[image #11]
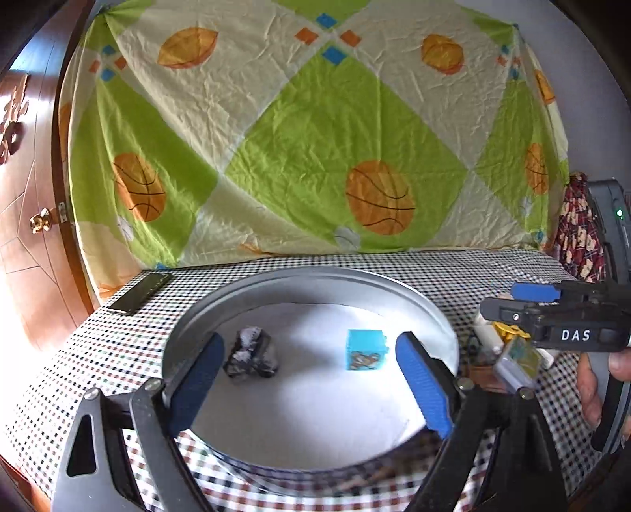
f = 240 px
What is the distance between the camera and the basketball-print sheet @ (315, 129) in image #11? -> 39.3cm
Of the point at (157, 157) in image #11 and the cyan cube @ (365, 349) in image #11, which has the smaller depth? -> the cyan cube @ (365, 349) in image #11
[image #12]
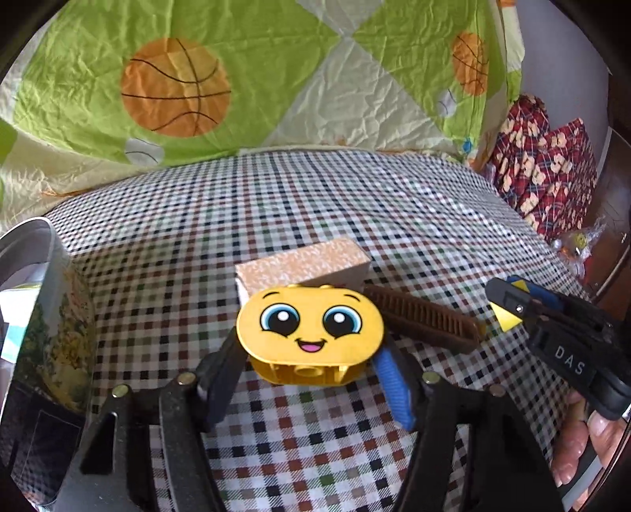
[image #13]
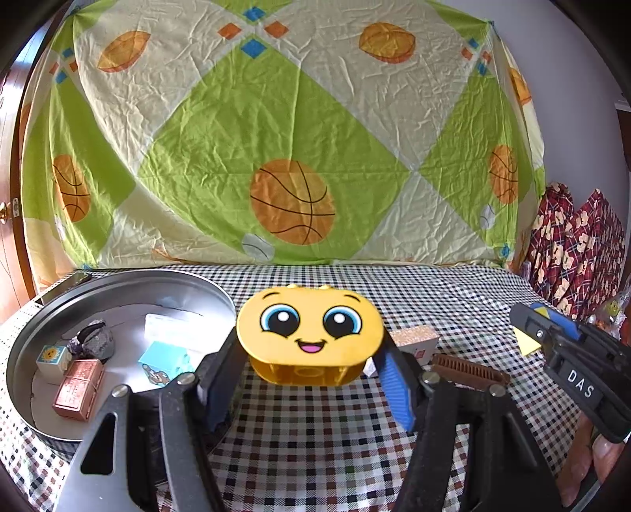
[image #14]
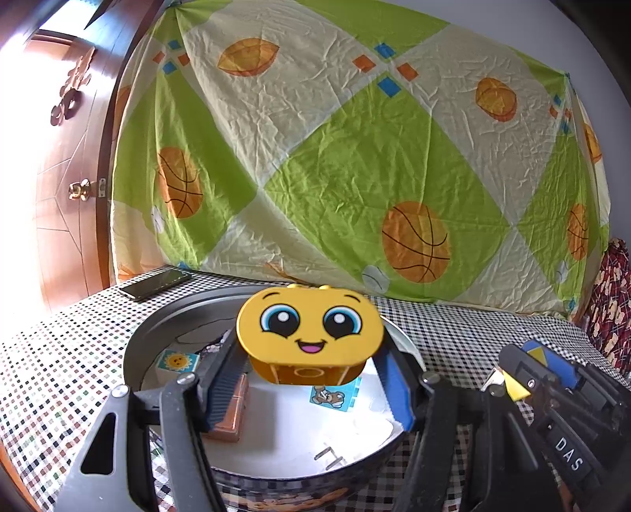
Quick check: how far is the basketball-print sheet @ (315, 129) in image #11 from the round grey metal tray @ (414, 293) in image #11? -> 33.6cm
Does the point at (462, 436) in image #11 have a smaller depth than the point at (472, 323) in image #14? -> yes
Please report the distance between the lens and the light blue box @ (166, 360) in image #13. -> 17.1cm
